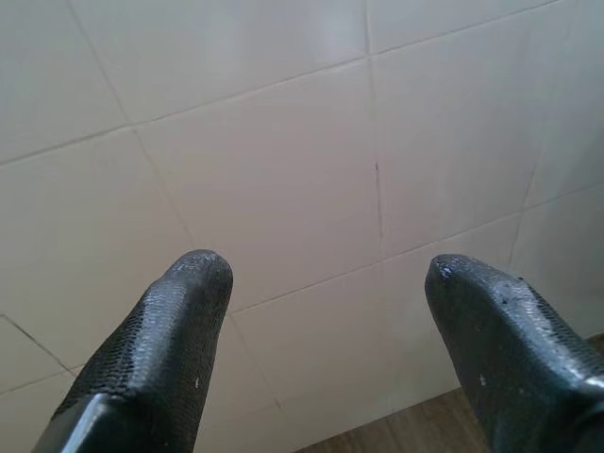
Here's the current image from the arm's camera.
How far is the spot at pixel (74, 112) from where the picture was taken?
10.6 in

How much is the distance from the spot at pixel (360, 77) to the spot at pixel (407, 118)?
2.5 in

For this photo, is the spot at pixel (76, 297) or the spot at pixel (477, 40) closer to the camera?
the spot at pixel (477, 40)

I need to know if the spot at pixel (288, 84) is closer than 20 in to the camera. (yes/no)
yes

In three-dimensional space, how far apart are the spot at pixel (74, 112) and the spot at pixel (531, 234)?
20.8 in

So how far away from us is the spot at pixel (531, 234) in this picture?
20.0 in

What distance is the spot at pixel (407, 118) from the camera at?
13.6 in

